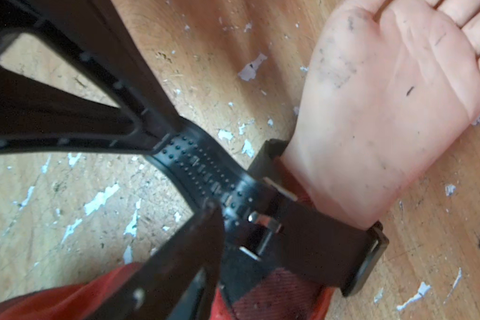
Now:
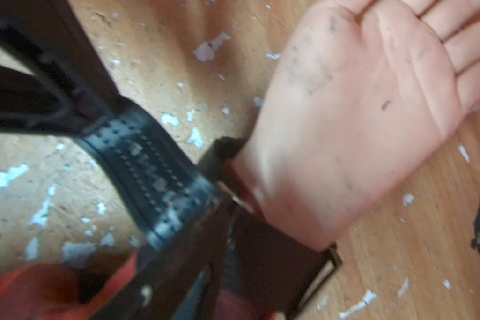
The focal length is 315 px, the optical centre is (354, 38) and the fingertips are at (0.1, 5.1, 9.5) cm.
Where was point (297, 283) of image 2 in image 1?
[349, 259]
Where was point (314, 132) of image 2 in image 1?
[346, 121]
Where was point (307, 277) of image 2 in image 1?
[358, 253]
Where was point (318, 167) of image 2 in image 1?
[353, 151]
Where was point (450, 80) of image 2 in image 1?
[471, 60]
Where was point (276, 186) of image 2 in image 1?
[317, 173]
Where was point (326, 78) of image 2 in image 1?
[351, 72]
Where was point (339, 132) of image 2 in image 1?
[369, 119]
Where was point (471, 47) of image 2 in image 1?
out of view
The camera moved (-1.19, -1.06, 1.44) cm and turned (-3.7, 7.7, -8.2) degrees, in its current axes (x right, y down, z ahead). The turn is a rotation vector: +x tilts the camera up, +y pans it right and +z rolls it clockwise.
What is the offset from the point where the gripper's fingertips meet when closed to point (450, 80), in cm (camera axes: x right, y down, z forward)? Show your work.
In image 1: (471, 60)
Lens distortion: small
Without the rotation = (471, 60) rotated by (3.7, -7.7, 8.2) degrees = (422, 52)
Shift in x = 422 - 450 = -28 px
Pixels from centre = 422 - 354 = 68 px
Depth = (focal length * move right - pixels from centre * move ahead) / shift = (315 * (-1.19) - 68 * 1.44) / (-28) = (-374.85 - 97.92) / (-28) = -472.77 / (-28) = 16.9 cm
Right of the camera ≈ 5.2 cm
Down from the camera ≈ 2.1 cm
Offset = (right, down, depth) - fingertips = (5.2, 2.1, 16.9) - (0.1, 5.1, 9.5) = (5.1, -3.0, 7.4) cm
Between the fingers? no
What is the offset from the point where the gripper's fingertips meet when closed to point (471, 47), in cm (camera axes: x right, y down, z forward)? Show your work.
In image 1: out of view, so can't triangulate
Depth ≈ 17.0 cm
Right of the camera = (x - centre x) * depth / focal length = (471 - 354) * 17.0 / 315 = 6.3 cm
Down from the camera = (y - centre y) * depth / focal length = (47 - 38) * 17.0 / 315 = 0.5 cm
Offset = (right, down, depth) - fingertips = (6.3, 0.5, 17.0) - (0.1, 5.1, 9.5) = (6.2, -4.6, 7.5) cm
Between the fingers? no
